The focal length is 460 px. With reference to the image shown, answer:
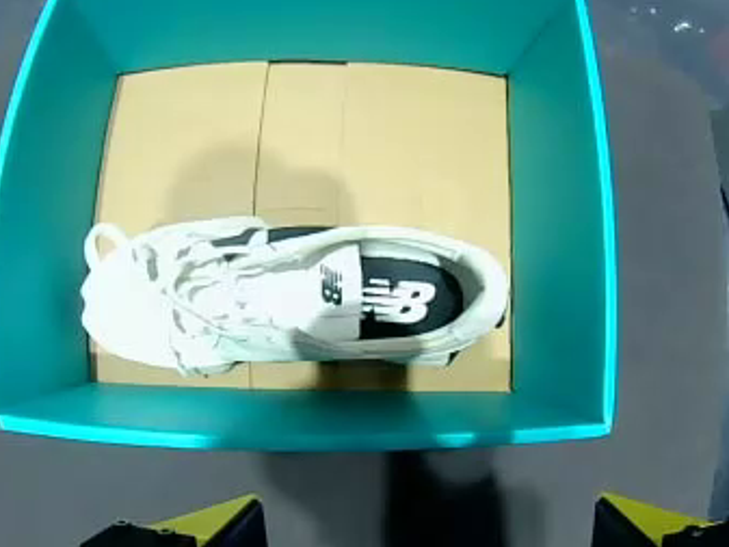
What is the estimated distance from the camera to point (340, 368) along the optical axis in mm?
344

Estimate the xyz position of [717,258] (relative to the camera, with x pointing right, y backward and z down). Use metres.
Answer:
(0.383, -0.398, -0.032)

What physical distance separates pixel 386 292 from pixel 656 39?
5.864 ft

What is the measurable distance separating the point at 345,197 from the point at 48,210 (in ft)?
0.754

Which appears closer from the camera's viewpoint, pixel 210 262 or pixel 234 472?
pixel 210 262

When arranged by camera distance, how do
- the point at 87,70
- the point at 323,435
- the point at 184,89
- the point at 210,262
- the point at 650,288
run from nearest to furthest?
the point at 323,435 < the point at 210,262 < the point at 87,70 < the point at 184,89 < the point at 650,288

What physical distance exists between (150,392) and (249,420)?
0.116 metres

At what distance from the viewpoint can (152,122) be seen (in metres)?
0.352

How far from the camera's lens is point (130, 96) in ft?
1.158

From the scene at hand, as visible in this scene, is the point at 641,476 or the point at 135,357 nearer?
the point at 135,357

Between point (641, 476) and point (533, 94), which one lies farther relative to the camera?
point (641, 476)

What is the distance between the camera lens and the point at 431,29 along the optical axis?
32.3 centimetres

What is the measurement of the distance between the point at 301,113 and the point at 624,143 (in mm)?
311

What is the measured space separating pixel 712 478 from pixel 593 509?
177 mm

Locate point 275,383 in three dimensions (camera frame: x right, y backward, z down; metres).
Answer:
(-0.069, -0.338, 0.082)

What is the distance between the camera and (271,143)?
361 mm

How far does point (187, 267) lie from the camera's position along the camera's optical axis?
26.5cm

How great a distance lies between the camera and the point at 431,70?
0.378 meters

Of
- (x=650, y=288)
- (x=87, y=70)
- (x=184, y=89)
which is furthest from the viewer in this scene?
(x=650, y=288)

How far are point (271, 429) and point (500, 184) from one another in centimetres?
27.2

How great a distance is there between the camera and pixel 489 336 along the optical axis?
0.360 m

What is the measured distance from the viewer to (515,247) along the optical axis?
360mm

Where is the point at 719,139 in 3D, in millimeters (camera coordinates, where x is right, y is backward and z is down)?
(1318, -1324, -582)
